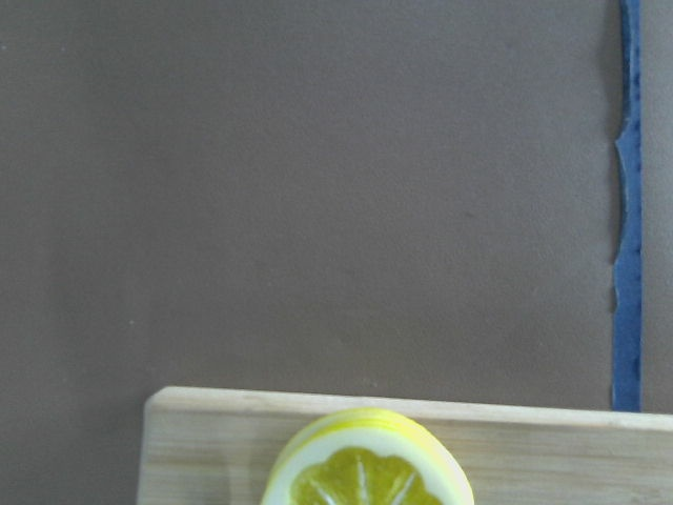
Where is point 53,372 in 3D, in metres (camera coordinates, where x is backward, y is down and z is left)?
(-0.165, 0.041, 0.097)

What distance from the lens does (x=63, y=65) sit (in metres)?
0.171

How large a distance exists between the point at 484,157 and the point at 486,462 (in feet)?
0.330

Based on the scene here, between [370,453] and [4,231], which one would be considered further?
[4,231]

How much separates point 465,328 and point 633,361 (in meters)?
0.060

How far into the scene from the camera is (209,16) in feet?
0.566

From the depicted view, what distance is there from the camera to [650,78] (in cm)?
17.4

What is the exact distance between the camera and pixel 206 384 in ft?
0.542

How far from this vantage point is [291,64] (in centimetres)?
17.2

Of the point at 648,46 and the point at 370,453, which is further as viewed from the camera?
the point at 648,46

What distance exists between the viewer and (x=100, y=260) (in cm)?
16.7

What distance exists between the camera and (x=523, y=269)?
17.0 cm

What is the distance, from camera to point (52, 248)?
0.167 meters

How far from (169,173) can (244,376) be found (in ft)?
0.245

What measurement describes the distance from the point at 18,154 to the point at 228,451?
0.125 metres

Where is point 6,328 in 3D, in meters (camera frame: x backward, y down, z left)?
(-0.165, 0.027, 0.113)

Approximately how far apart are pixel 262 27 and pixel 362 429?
0.453 feet

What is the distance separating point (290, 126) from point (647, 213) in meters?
0.129

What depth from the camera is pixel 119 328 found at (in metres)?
0.166

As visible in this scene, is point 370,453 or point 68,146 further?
point 68,146

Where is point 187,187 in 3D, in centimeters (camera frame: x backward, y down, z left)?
(-16.9, -2.2, 5.2)
